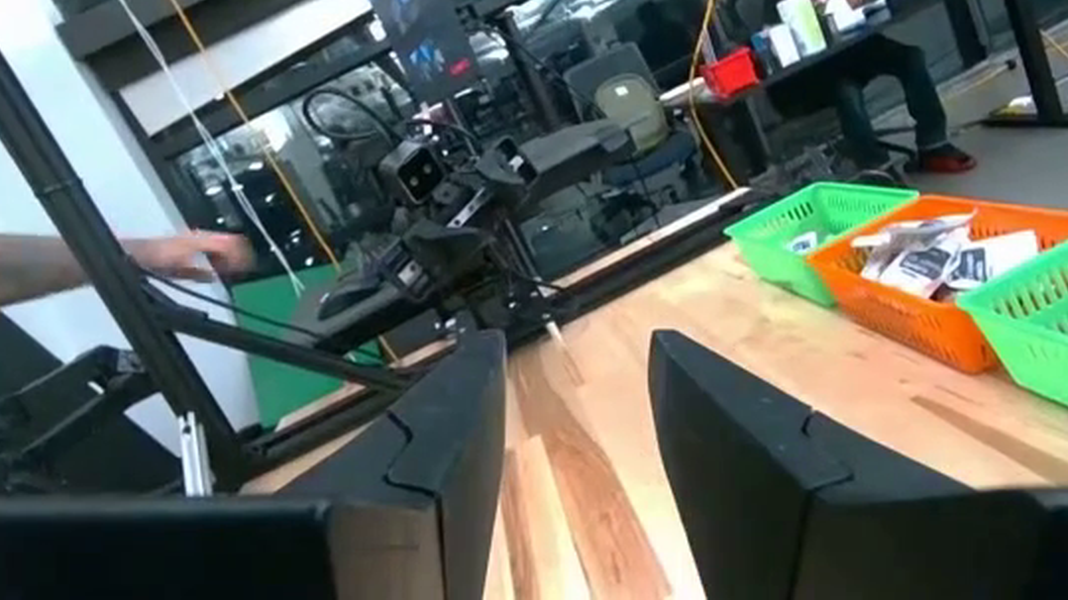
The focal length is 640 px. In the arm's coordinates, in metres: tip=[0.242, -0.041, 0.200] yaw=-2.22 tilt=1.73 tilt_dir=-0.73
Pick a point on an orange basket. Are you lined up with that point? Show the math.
Orange basket: pixel (924, 323)
Spot straight below the gripper: below the picture
Offset right in the picture ≈ 0.176 m
Offset up in the picture ≈ 0.273 m
Picture right, in the arm's axes = (cos(yaw), sin(yaw)) = (cos(-2.22), sin(-2.22)) = (-0.605, -0.797)
Picture up, in the arm's axes = (-sin(yaw), cos(yaw)) = (0.797, -0.605)
Move = offset right × picture right + offset up × picture up = 0.176 × (-0.605, -0.797) + 0.273 × (0.797, -0.605) = (0.111, -0.305) m
Goal = tip + move = (0.242, -0.041) + (0.111, -0.305) = (0.353, -0.346) m
Length of the move = √(0.111² + (-0.305)²) = 0.325 m
Lined up (within 0.02 m)? 0.325 ≥ 0.02, so no
